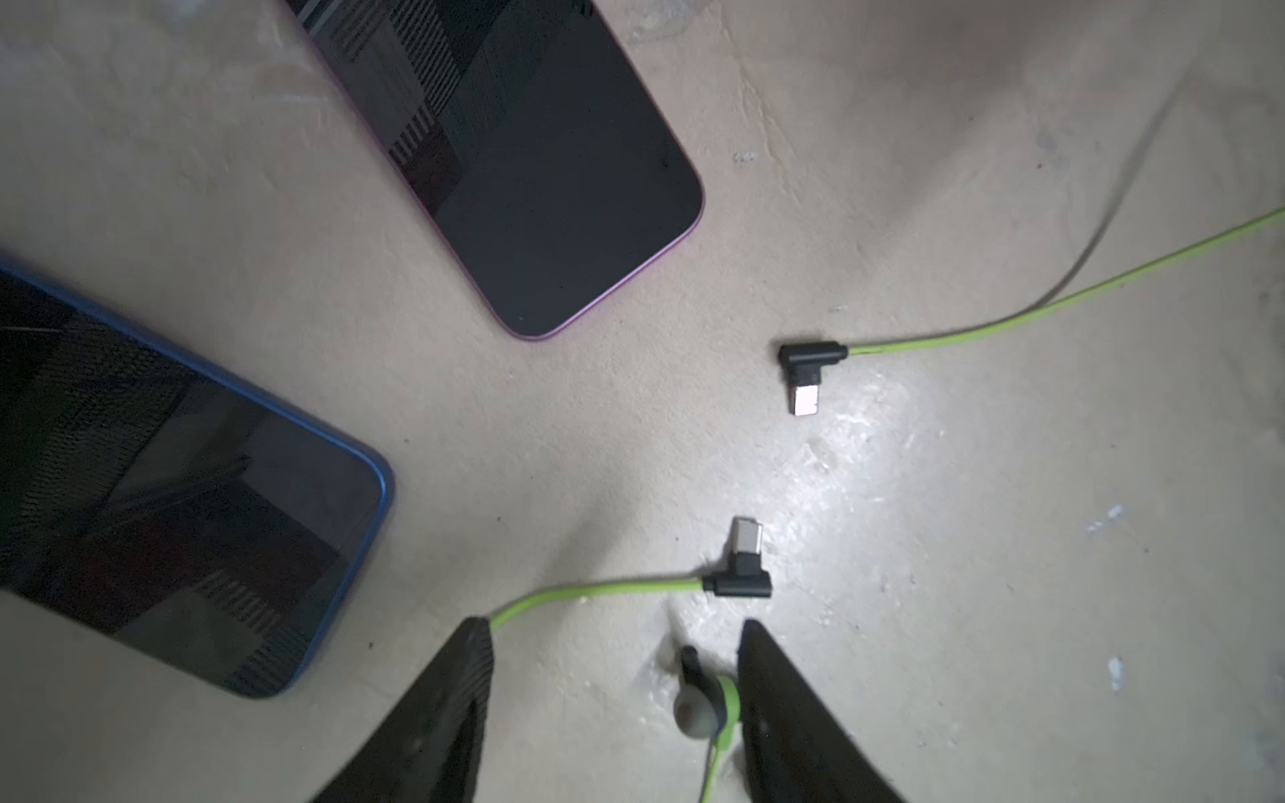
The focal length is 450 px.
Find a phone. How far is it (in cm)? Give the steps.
Position in the image: (497, 93)
Edge pixels: (403, 177), (615, 39)
Span in the image = sqrt((615 - 403)**2 + (177 - 39)**2) = 253 px
Actual span ~ 6.9 cm
Distance from the camera = focal length * actual span / span in the image = 450 * 6.9 / 253 = 12.3 cm
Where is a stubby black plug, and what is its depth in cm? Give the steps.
Position in the image: (800, 358)
Edge pixels: (812, 343), (817, 407)
Span in the image = sqrt((817 - 812)**2 + (407 - 343)**2) = 64 px
Actual span ~ 1.9 cm
Distance from the camera = focal length * actual span / span in the image = 450 * 1.9 / 64 = 13.4 cm
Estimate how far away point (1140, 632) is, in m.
0.150
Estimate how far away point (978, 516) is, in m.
0.143
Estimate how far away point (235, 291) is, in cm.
12.1
